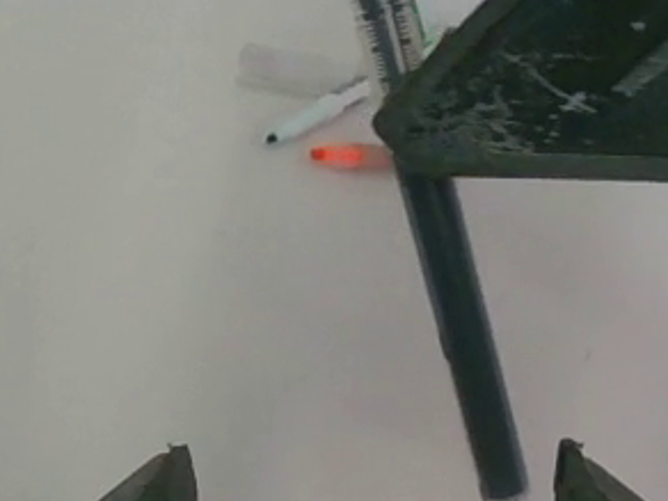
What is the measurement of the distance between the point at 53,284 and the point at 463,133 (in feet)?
0.649

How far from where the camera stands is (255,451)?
0.384 meters

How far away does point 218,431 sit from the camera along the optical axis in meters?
0.370

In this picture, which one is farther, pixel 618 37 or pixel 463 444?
pixel 463 444

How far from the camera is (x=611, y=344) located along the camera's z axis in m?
0.614

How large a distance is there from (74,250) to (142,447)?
0.240ft

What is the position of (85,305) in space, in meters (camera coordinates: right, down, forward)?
(-0.081, 0.019, 0.329)

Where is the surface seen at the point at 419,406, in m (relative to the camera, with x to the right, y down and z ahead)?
(0.041, 0.074, 0.462)

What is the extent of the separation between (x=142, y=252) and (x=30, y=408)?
66 millimetres

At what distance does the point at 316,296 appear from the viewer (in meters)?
0.411

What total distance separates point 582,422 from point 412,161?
458 millimetres

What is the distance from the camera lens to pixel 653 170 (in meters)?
0.149

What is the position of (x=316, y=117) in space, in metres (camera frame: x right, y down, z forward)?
(-0.006, -0.052, 0.403)

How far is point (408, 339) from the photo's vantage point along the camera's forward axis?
0.456 meters

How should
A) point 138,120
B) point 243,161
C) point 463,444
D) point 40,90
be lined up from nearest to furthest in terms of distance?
1. point 40,90
2. point 138,120
3. point 243,161
4. point 463,444

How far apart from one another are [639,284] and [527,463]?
167mm

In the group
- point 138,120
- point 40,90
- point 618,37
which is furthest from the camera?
point 138,120

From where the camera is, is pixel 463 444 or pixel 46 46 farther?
pixel 463 444

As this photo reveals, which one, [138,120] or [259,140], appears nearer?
[138,120]

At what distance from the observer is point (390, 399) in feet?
1.464

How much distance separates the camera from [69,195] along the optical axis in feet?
1.070

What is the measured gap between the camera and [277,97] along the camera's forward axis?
39.6 cm

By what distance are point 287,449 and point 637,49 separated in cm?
28.3
